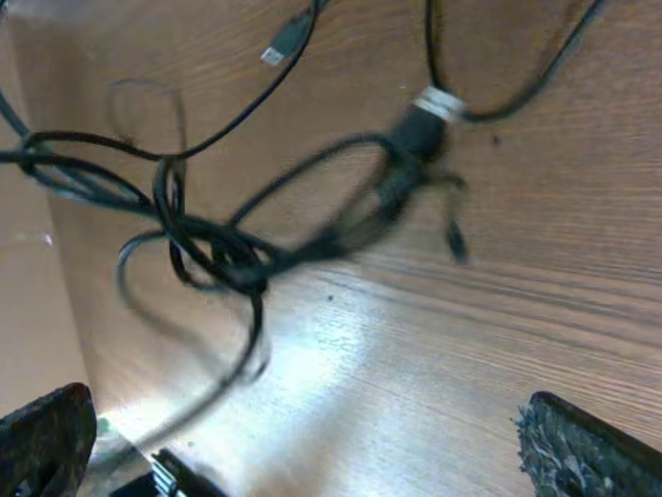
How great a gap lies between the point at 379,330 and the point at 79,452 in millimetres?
239

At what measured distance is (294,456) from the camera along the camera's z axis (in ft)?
1.384

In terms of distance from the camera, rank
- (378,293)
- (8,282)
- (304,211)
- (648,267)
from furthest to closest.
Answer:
(8,282) > (304,211) > (378,293) > (648,267)

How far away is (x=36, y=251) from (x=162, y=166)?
0.560 meters

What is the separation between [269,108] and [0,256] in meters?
0.749

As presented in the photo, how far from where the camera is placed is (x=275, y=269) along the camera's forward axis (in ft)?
1.243

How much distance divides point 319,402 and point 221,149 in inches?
9.29

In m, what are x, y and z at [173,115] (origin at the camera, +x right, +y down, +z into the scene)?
(-0.159, -0.134, 0.443)

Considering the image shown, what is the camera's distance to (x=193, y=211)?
453mm

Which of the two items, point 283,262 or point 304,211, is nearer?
point 304,211

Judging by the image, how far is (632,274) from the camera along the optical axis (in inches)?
7.82

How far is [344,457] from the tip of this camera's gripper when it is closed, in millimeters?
307

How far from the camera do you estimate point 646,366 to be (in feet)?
0.666

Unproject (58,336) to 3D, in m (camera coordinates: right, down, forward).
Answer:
(-0.557, 0.179, 0.889)

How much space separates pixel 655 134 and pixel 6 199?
0.967 metres

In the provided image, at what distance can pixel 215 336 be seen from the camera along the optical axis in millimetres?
480

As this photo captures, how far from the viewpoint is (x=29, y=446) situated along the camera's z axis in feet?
0.235

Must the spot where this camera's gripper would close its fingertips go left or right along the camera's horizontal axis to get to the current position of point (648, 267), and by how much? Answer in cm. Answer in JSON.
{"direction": "right", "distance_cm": 13.9}

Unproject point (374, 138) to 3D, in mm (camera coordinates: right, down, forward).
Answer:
(27, -68, 278)

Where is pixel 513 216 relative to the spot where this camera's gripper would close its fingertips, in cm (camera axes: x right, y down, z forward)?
(9.6, -5.1, 13.4)

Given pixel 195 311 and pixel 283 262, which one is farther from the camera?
pixel 195 311

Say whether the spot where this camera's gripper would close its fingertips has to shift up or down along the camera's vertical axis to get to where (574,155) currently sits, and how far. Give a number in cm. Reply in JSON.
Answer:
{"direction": "up", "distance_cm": 7.6}

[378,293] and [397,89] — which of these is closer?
[397,89]

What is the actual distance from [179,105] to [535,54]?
33.3cm

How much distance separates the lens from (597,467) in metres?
0.073

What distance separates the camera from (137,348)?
0.671m

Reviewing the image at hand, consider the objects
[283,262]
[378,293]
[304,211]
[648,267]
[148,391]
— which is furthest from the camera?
[148,391]
